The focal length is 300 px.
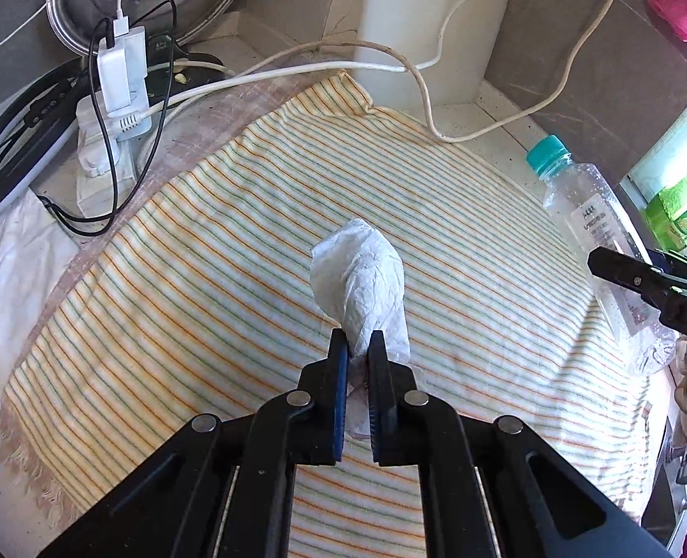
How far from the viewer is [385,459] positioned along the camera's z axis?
0.07m

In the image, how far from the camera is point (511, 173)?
13.65 inches

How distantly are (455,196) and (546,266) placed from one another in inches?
4.85

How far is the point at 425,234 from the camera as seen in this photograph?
240 millimetres

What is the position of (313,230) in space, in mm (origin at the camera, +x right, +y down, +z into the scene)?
(-22, -35, 217)

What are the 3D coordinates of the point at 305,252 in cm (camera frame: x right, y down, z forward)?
(-2.6, -1.8, 20.8)

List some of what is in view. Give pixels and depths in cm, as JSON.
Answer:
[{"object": "teal cap", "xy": [547, 155], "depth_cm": 16.1}, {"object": "crumpled white tissue wad", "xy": [361, 281], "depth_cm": 11.7}, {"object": "striped yellow-green cloth", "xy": [205, 256], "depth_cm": 18.5}]

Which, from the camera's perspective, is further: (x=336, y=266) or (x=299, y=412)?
(x=336, y=266)

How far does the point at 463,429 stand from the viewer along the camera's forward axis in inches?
2.55

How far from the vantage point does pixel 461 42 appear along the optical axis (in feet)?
0.96

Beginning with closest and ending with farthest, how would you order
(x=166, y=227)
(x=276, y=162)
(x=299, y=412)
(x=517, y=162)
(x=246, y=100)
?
1. (x=299, y=412)
2. (x=166, y=227)
3. (x=276, y=162)
4. (x=246, y=100)
5. (x=517, y=162)

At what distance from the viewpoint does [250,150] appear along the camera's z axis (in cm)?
23.3

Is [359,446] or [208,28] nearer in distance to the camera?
[359,446]

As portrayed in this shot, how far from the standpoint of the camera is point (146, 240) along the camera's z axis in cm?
17.9

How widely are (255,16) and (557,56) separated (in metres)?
0.46

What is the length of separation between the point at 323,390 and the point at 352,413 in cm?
4.0

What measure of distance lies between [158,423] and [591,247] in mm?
283

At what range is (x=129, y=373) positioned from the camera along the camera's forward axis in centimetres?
14.1
